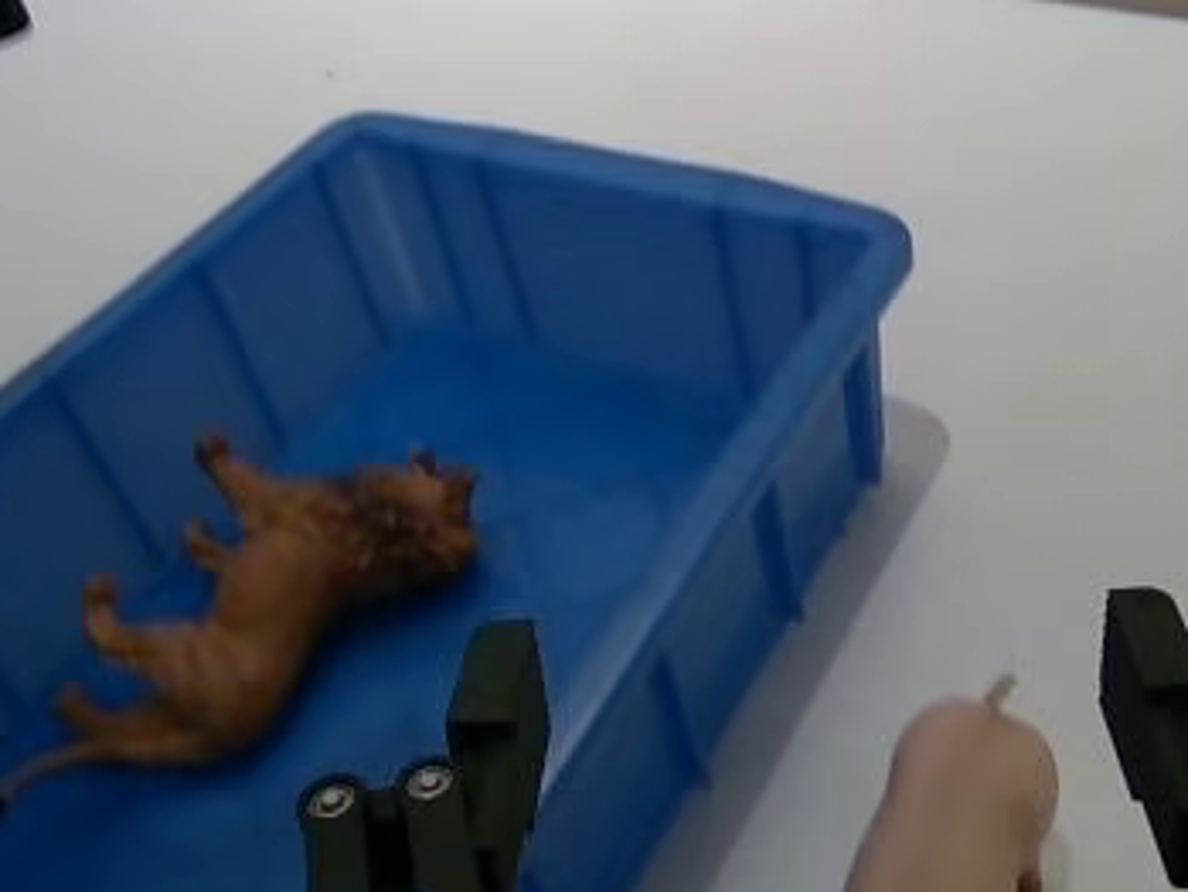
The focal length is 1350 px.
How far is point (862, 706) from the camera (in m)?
0.30
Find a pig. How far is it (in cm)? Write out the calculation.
Pixel: (968, 808)
Edge pixels: (888, 791), (1048, 821)
Size in pixels = √((1048 − 888)² + (821 − 791)²) = 163 px
Actual size ≈ 3.0 cm
Distance = focal length × actual size / size in pixels = 1350 × 3.0 / 163 = 24.8 cm
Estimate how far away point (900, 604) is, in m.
0.33
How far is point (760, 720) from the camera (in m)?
0.30
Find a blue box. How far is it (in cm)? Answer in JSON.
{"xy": [634, 335], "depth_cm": 38.0}
